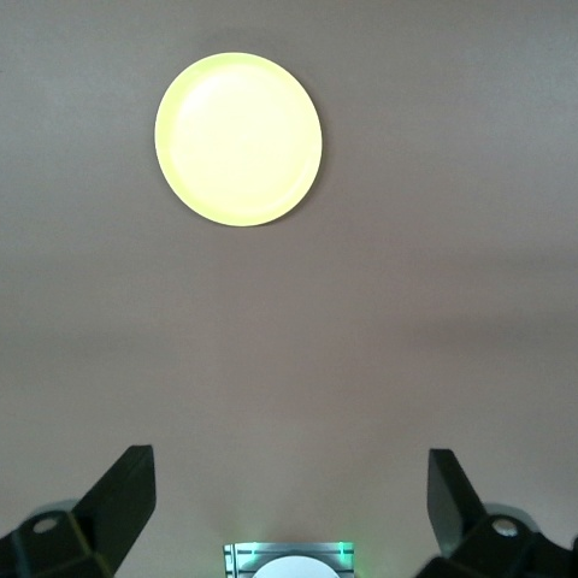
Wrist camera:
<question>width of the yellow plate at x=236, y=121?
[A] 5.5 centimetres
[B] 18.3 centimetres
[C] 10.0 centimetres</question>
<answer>B</answer>
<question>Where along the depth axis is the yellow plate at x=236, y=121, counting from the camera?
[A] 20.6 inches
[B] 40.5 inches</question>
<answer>A</answer>
